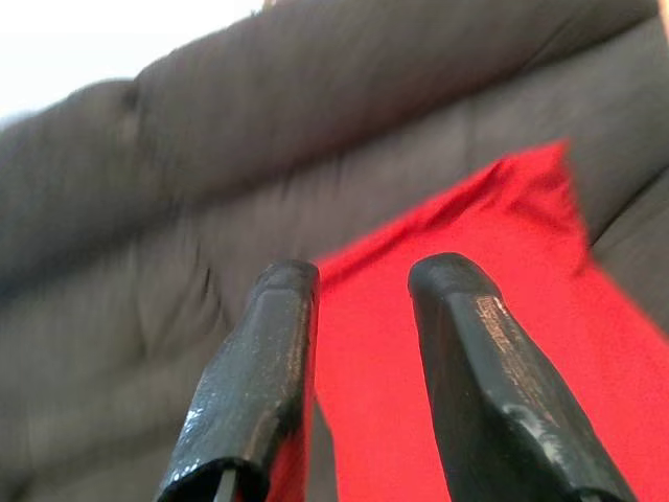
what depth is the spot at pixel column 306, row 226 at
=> The spot at pixel column 306, row 226 sits about 0.597 m away.
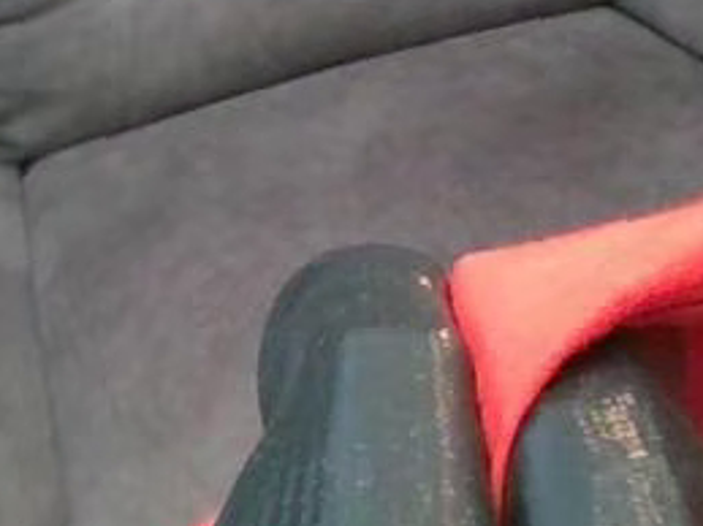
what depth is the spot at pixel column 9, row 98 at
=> The spot at pixel column 9, row 98 sits about 0.756 m away.
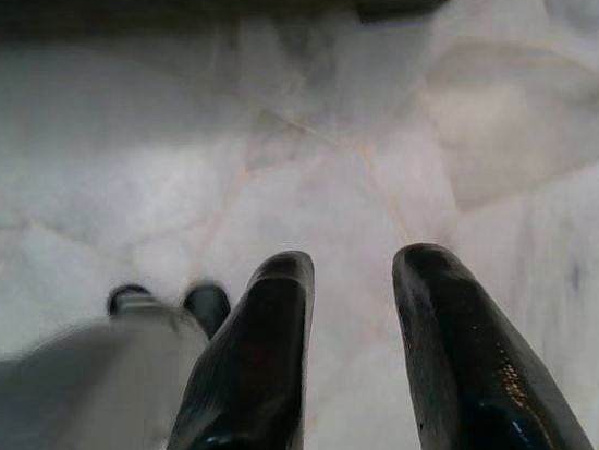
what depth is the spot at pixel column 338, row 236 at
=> The spot at pixel column 338, row 236 sits about 0.646 m away.
